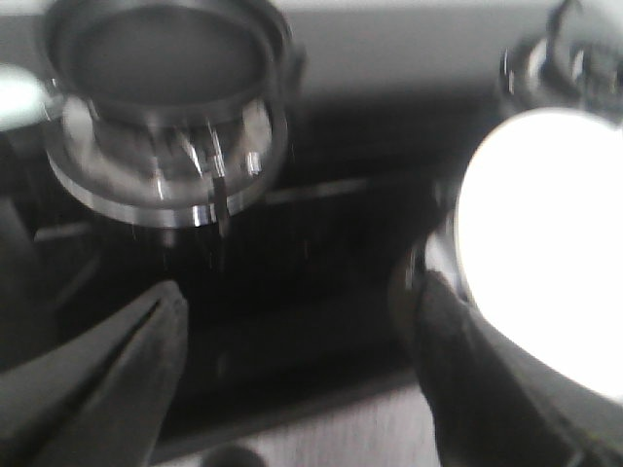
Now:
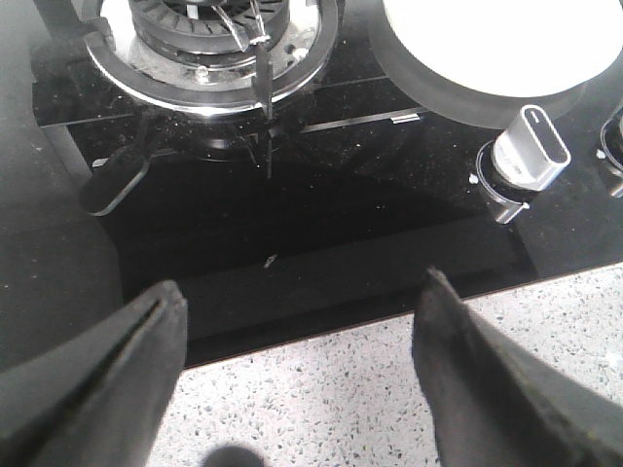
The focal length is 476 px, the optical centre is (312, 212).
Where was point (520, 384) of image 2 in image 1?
on the gripper
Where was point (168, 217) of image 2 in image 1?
hidden
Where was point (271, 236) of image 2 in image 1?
[223, 340]
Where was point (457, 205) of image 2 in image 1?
[394, 305]
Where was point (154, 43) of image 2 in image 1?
[114, 152]
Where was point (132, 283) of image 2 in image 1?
hidden
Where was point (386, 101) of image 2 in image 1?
[331, 205]
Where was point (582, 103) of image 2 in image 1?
hidden
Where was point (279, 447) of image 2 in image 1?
out of view
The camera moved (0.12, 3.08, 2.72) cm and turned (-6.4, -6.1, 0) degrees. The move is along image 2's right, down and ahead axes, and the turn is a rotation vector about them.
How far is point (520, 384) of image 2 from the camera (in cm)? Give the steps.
Match in image 1: it moves with the camera, so can't triangulate
Depth by eye ≈ 7.3 cm
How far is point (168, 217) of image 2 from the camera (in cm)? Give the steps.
Match in image 1: hidden, so can't triangulate
Depth by eye ≈ 27.4 cm
